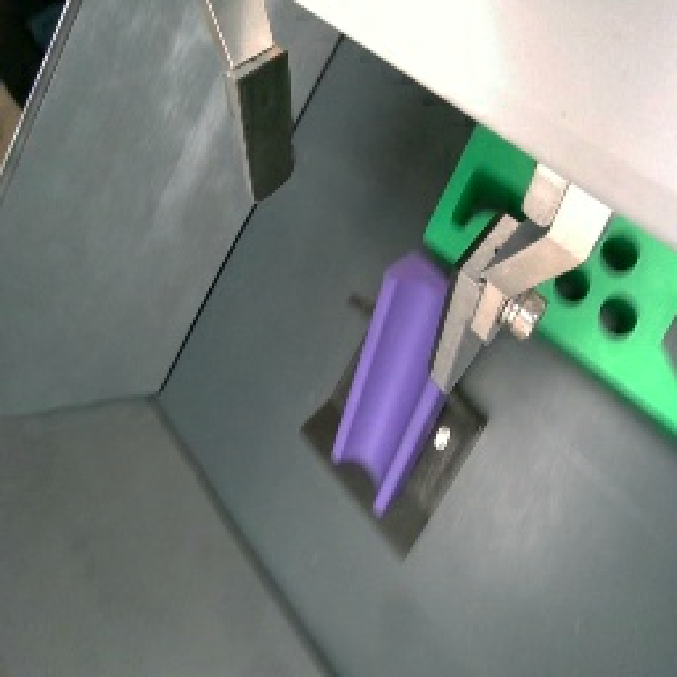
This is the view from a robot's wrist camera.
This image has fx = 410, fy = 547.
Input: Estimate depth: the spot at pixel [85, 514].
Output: Approximately 41.3 centimetres
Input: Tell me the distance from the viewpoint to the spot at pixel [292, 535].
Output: Approximately 40.5 centimetres
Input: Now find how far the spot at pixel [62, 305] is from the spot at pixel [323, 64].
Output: Approximately 33.4 centimetres
